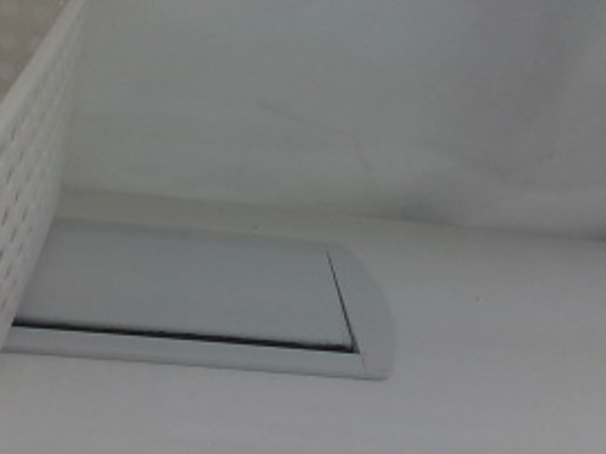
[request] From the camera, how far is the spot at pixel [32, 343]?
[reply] 42 centimetres
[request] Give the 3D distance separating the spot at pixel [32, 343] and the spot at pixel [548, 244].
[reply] 26 centimetres
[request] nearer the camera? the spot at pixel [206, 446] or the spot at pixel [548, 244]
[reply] the spot at pixel [206, 446]
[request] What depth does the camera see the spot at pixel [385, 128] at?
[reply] 58 centimetres
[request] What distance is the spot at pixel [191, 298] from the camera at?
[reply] 46 centimetres
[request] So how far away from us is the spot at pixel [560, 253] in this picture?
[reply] 52 centimetres
